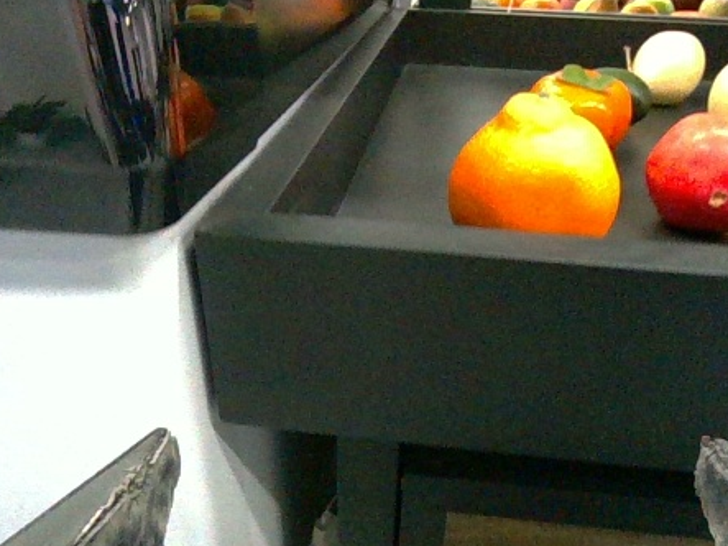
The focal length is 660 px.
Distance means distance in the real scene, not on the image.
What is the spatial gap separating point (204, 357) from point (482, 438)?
0.368ft

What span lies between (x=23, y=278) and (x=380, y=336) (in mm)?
120

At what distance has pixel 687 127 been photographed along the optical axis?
39.7cm

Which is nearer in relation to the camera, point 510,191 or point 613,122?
point 510,191

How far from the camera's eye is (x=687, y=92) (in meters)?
0.69

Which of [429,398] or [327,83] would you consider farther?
[327,83]

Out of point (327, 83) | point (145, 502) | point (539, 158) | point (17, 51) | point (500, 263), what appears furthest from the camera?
point (327, 83)

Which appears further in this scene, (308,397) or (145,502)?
(308,397)

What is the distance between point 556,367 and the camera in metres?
0.23

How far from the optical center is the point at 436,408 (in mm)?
247

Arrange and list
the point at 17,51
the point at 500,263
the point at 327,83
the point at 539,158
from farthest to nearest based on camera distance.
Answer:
the point at 327,83, the point at 539,158, the point at 500,263, the point at 17,51

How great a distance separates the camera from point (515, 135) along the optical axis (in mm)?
342

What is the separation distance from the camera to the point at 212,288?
0.794 ft

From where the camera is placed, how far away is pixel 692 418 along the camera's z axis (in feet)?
0.77

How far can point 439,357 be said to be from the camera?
238 mm

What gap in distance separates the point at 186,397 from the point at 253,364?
2.8cm

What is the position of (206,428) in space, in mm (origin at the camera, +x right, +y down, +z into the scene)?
(-63, 63, 262)

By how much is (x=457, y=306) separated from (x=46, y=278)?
5.33 inches

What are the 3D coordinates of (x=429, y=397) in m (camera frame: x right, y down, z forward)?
(0.025, 0.047, 0.245)

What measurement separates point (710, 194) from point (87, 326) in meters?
0.33

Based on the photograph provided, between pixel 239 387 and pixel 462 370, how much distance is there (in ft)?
0.29

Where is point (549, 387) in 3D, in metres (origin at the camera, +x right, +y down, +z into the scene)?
(0.068, 0.042, 0.236)

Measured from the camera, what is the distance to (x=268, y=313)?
24.2 centimetres
